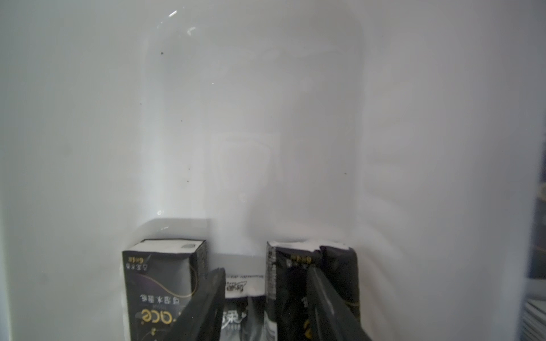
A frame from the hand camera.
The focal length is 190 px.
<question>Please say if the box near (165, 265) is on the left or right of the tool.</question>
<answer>left</answer>
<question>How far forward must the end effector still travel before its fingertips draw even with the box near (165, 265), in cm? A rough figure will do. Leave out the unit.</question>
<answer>1</answer>
